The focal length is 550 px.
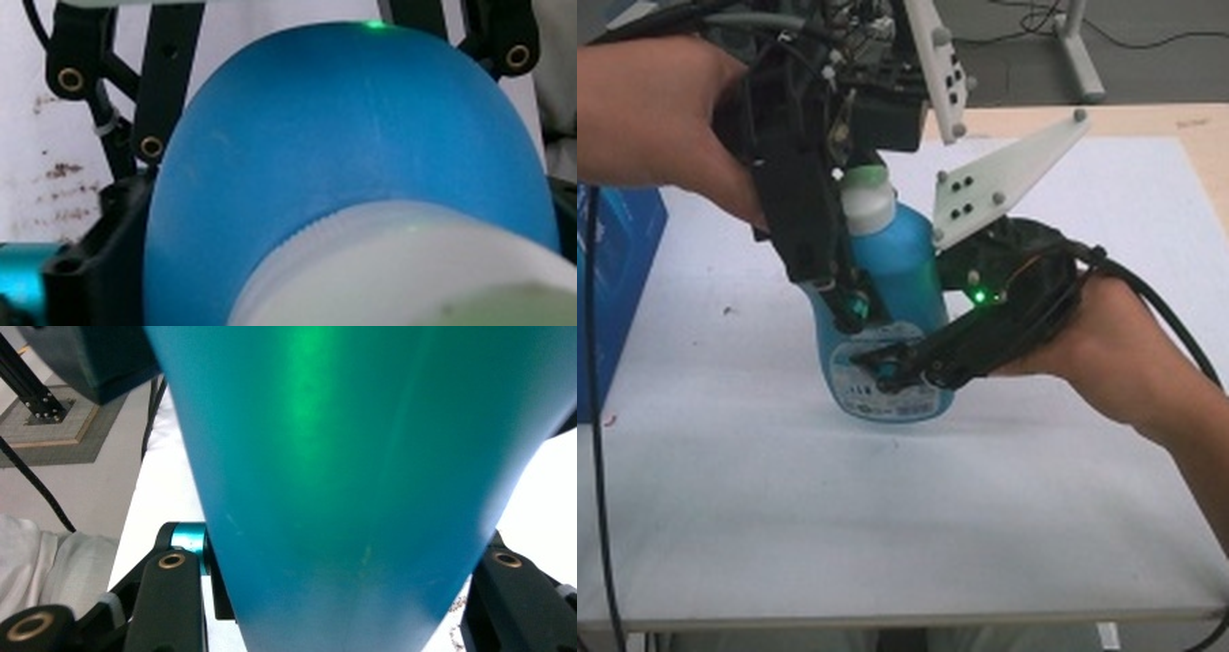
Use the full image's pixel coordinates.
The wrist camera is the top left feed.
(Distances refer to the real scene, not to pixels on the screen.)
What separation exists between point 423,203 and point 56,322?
0.177ft

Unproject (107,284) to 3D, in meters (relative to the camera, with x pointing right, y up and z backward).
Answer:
(-0.027, -0.018, -0.080)

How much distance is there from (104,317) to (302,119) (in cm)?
4.0

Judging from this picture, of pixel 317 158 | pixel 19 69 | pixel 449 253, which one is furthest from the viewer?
pixel 19 69

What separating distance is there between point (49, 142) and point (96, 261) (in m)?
0.20

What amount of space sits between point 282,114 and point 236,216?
0.02 meters

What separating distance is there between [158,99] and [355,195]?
3.60 inches

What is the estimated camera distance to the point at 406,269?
54 mm

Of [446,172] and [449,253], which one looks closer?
[449,253]

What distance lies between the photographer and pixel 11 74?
26.1 cm

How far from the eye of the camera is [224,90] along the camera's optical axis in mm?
86

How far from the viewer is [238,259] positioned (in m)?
0.07

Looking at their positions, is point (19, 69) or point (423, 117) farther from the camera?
point (19, 69)

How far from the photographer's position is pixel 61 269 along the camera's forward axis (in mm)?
79

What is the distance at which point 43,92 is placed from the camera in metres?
0.26

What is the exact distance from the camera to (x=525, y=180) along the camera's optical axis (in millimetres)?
85

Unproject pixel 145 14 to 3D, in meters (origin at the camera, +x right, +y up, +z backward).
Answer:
(-0.068, 0.071, -0.268)

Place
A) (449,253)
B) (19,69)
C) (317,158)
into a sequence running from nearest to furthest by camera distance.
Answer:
1. (449,253)
2. (317,158)
3. (19,69)

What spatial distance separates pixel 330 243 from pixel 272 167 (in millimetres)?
19

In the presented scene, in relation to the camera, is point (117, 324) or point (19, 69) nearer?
point (117, 324)

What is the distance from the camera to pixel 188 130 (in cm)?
8.7

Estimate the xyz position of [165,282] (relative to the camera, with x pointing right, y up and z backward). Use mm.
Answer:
(-18, -18, -80)

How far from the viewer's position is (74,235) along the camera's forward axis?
0.853 ft
